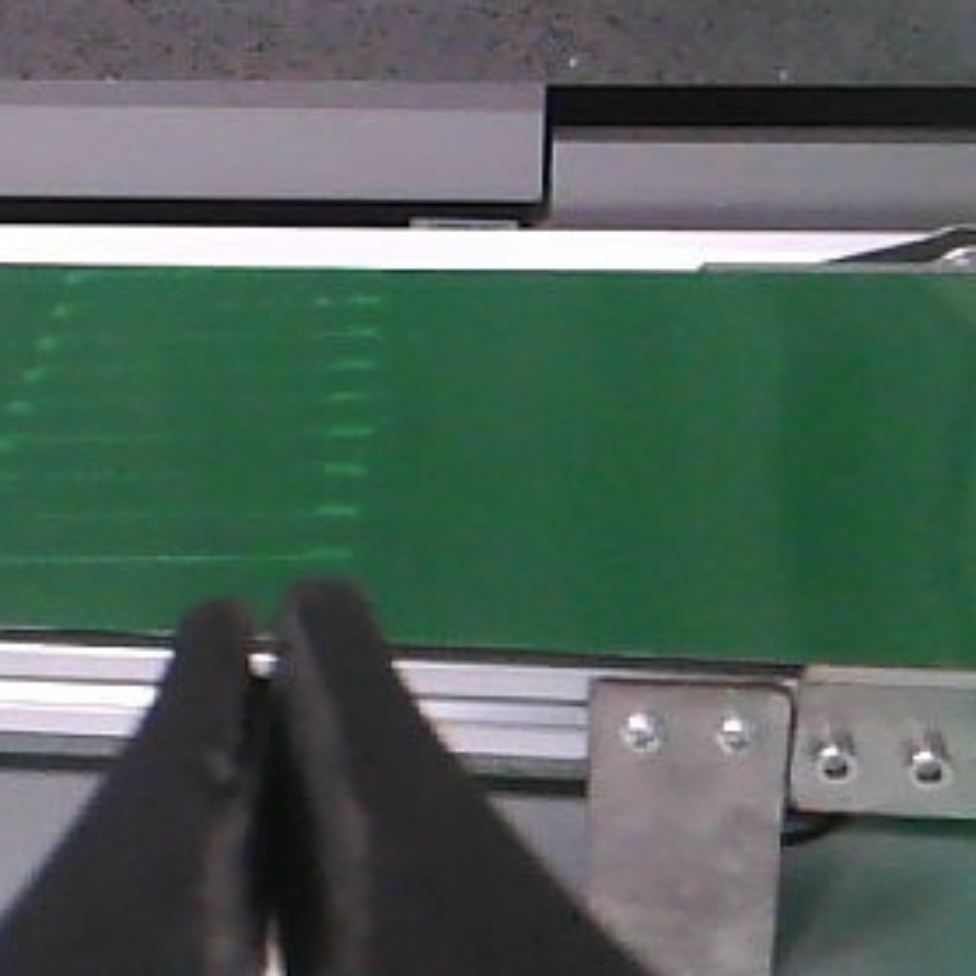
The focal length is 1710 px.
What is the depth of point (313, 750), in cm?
9.2
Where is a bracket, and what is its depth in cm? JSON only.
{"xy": [683, 750], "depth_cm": 29.1}
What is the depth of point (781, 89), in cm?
57.1
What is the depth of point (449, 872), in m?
0.080
